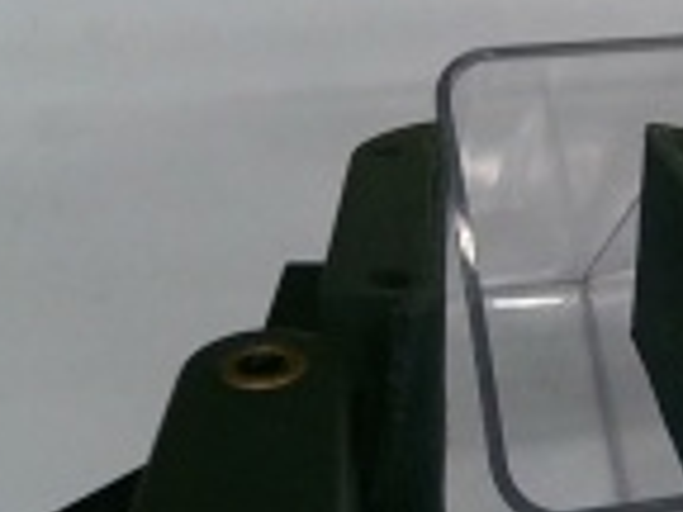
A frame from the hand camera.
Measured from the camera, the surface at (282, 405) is 73 millimeters away.
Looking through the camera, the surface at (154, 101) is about 247 millimeters away.
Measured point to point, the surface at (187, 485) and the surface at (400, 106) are 190 millimeters apart.
